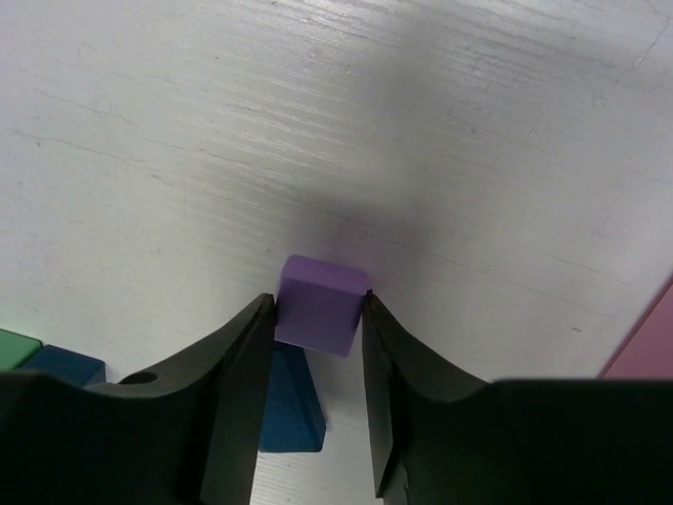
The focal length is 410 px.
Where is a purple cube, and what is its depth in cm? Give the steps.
Pixel: (321, 295)
Endpoints: (308, 347), (329, 264)
Size in the image = √((329 - 308)² + (347 - 264)²) = 86 px
True size ≈ 3.2 cm
Distance from the camera = focal length · true size / size in the image = 410 · 3.2 / 86 = 15.3 cm
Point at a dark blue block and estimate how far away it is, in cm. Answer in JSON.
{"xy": [292, 425], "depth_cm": 17.3}
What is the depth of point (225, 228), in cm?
14.9
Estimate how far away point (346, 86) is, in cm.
12.0
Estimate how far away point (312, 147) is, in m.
0.130
